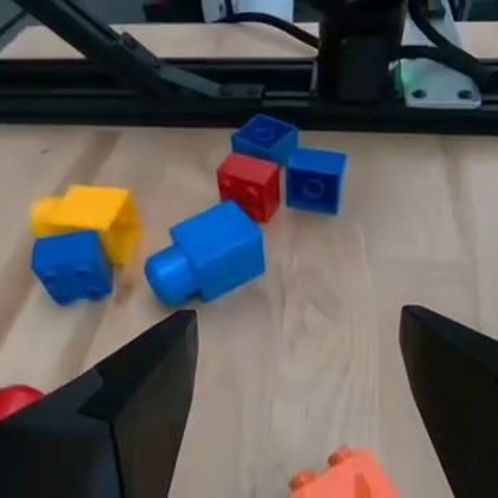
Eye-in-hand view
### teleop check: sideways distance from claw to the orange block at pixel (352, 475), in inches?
0.9 to the right

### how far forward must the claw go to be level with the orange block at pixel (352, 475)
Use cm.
1.6

